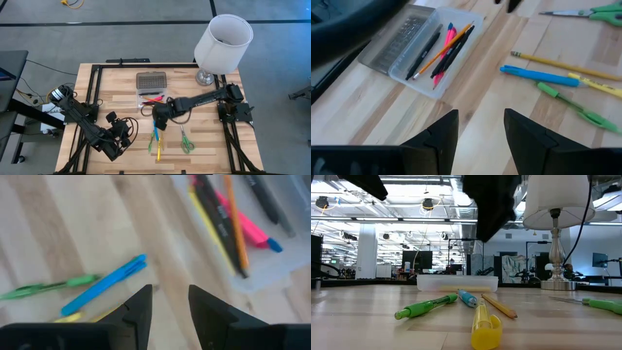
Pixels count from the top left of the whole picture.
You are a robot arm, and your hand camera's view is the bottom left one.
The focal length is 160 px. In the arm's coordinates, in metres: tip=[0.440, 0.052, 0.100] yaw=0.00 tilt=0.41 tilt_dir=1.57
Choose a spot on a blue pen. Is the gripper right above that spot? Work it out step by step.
Blue pen: pixel (105, 284)
Spot straight below the gripper: (163, 280)
Gap right in the image: about -0.078 m
Gap up in the image: about -0.004 m
Image right, in the arm's axes = (cos(yaw), sin(yaw)) = (cos(0.00), sin(0.00)) = (1.000, 0.000)
Image up, in the arm's axes = (-sin(yaw), cos(yaw)) = (0.000, 1.000)
Move = gap right * image right + gap up * image up = -0.078 * (1.000, 0.000) + (-0.004) * (0.000, 1.000) = (-0.078, -0.004) m
New position = tip + move = (0.440, 0.052) + (-0.078, -0.004) = (0.362, 0.048) m
Length of the move = sqrt((-0.078)^2 + (-0.004)^2) = 0.078 m
Lined up (within 0.02 m)? 0.078 >= 0.02, so no
